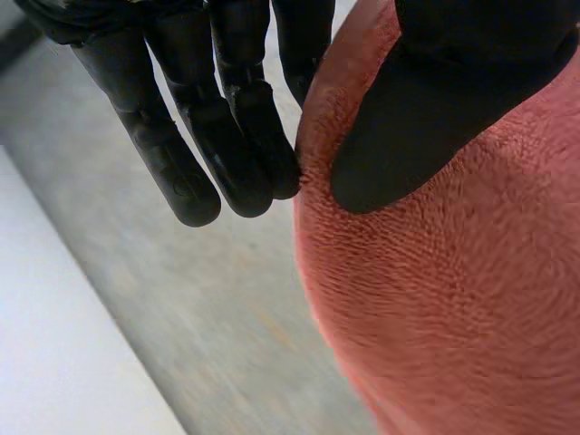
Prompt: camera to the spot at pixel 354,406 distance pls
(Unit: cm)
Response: 53.2

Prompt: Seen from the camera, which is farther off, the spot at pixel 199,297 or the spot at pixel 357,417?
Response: spot at pixel 199,297

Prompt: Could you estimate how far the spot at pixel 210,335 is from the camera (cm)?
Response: 62.2

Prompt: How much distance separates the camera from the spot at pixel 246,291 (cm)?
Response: 63.1

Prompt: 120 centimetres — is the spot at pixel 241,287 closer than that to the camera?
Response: yes

